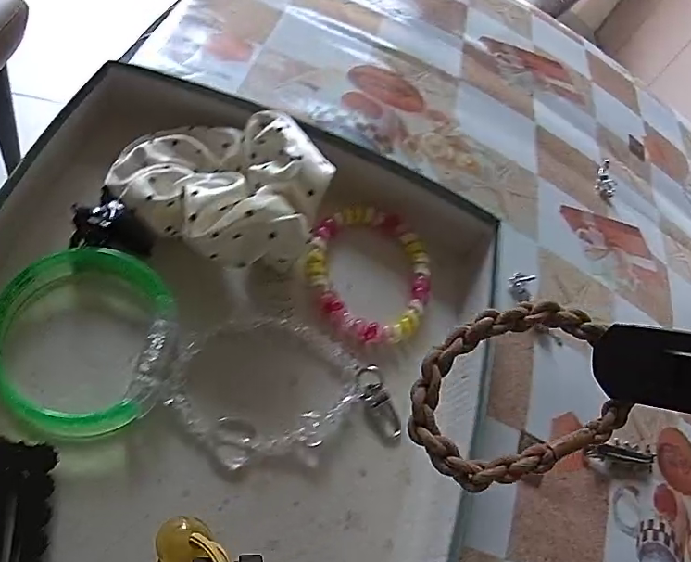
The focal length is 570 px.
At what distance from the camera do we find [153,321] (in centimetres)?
21.3

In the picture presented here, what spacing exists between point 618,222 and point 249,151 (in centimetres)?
29.5

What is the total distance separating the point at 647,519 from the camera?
284 millimetres

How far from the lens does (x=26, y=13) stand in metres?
0.516

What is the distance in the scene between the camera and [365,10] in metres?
0.422

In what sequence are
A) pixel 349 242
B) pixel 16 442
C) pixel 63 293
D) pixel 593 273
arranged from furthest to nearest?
pixel 593 273 → pixel 349 242 → pixel 63 293 → pixel 16 442

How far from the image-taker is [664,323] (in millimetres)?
375

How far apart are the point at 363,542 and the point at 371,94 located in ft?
0.902

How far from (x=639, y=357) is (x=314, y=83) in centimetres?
27.7

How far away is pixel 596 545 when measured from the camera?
0.855 ft

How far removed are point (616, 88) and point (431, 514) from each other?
497mm

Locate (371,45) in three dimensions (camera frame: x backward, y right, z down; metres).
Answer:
(-0.398, 0.026, -0.174)

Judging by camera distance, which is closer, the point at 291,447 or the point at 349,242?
the point at 291,447

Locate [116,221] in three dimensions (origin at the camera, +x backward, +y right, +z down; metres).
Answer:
(-0.224, -0.093, -0.028)

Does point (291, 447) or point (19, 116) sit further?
point (19, 116)

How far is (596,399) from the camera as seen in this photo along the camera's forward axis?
12.13 inches

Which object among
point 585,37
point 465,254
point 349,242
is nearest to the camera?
point 349,242

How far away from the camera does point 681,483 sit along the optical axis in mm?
311

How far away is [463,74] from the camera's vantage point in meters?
0.421

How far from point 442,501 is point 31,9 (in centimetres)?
141.5

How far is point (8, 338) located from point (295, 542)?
0.141 meters

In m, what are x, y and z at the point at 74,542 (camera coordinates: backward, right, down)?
(-0.170, -0.095, 0.091)

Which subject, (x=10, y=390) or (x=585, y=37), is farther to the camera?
(x=585, y=37)
